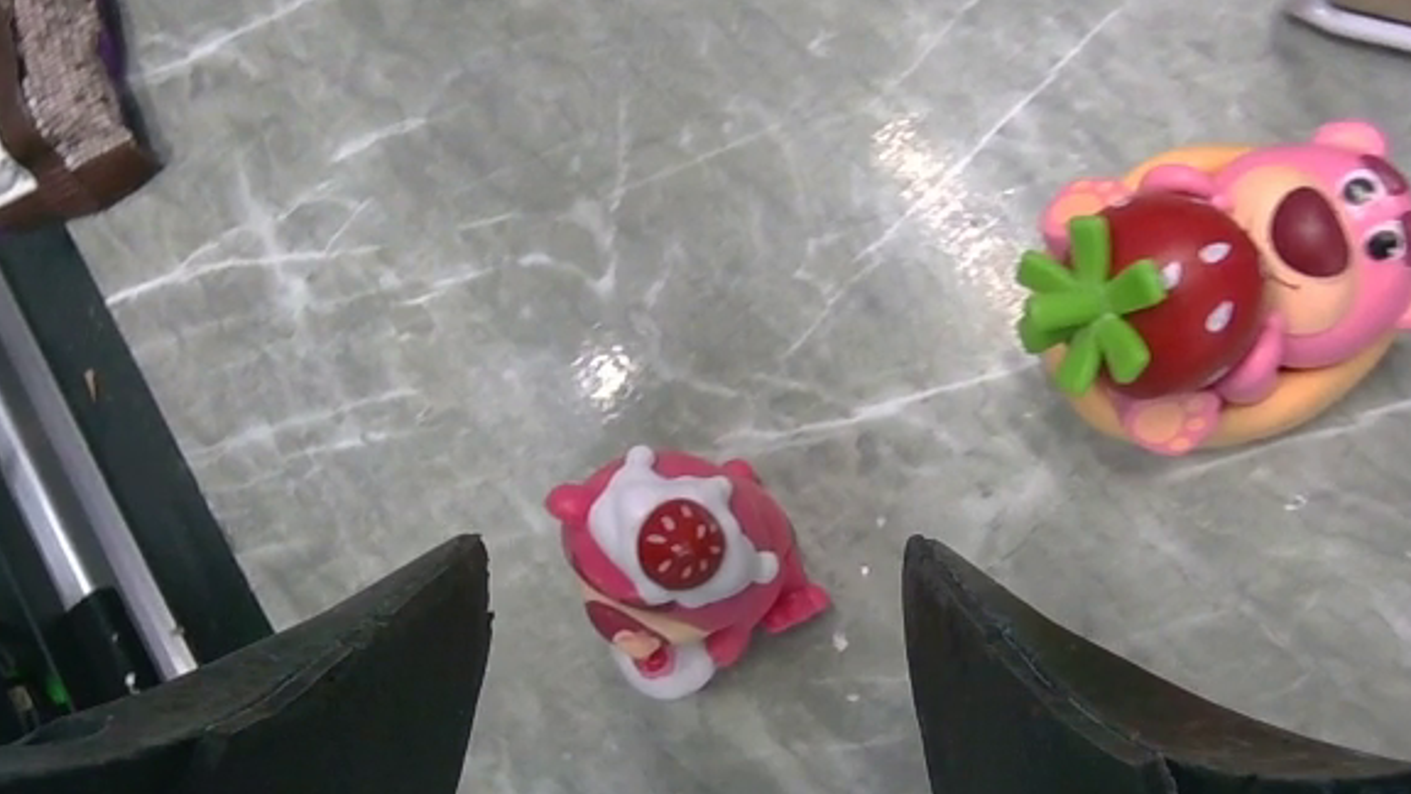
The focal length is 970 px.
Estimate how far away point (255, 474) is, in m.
0.241
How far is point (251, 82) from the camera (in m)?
0.250
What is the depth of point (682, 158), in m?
0.215
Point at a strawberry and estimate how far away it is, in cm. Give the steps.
Pixel: (1157, 305)
Endpoints: (1028, 300), (1263, 290)
Span in pixels = sqrt((1263 - 1028)^2 + (300 - 290)^2) = 235 px
Actual span: about 3.3 cm
Distance from the camera = focal length * actual span / span in pixels = 970 * 3.3 / 235 = 13.6 cm
